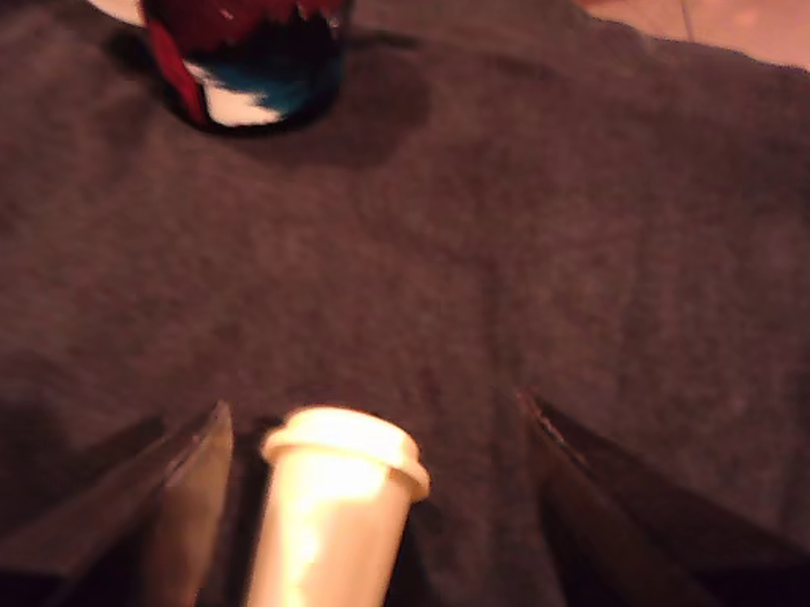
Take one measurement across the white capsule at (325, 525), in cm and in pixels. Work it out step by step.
Actual size ≈ 2.9 cm
Opposite edges: (261, 519), (402, 533)
Size in the image = √((402 − 261)² + (533 − 519)²) = 142 px
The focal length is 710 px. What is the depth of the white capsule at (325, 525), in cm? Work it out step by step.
Distance = focal length × actual size ÷ size in the image = 710 × 2.9 ÷ 142 = 14.5 cm
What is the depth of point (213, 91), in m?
0.244
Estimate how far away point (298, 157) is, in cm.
24.8
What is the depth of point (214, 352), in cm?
19.2
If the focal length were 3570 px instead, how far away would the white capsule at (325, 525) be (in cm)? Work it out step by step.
Distance = focal length × actual size ÷ size in the image = 3570 × 2.9 ÷ 142 = 72.9 cm
